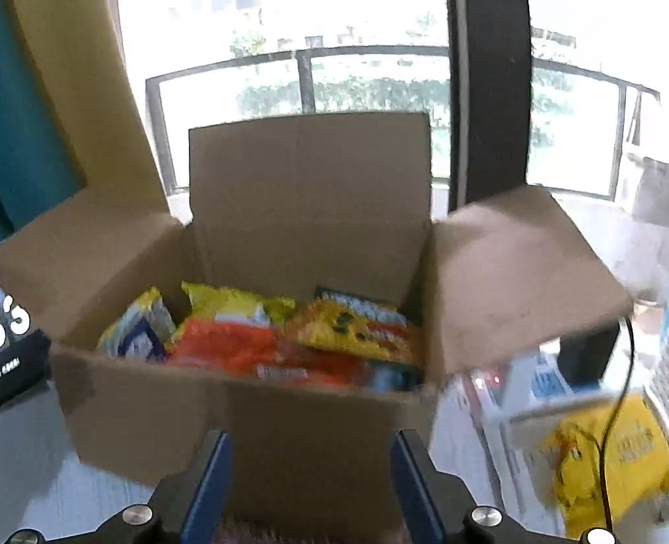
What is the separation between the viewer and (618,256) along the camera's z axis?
1.66 meters

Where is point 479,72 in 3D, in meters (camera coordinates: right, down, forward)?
(0.129, -0.181, 0.313)

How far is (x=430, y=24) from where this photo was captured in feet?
4.61

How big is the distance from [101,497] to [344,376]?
230 mm

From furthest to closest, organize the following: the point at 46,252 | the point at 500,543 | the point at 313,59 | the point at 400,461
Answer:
the point at 313,59 > the point at 46,252 > the point at 400,461 > the point at 500,543

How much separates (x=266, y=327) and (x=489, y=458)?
0.22 metres

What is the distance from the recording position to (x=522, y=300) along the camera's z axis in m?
0.21

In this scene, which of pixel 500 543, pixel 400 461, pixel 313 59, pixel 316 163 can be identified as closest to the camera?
pixel 500 543

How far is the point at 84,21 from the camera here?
0.884 feet

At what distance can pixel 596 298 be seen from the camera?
0.18 metres

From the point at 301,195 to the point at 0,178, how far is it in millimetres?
344

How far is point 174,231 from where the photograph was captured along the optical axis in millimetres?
410

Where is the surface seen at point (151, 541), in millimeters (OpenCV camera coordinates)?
(-37, 53, 61)

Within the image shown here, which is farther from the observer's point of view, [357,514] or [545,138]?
[545,138]

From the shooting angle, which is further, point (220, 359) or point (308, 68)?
point (308, 68)

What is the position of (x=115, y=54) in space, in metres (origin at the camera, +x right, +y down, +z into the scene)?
(-0.201, -0.217, 0.303)

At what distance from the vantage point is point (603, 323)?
0.548 ft

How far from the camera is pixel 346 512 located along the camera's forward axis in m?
0.20

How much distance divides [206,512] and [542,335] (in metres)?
0.17

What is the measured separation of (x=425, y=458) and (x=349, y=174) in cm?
33.1

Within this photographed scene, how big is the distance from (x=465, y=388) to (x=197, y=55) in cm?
182.5

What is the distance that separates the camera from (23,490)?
0.25 meters

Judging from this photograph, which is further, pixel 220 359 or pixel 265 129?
pixel 265 129
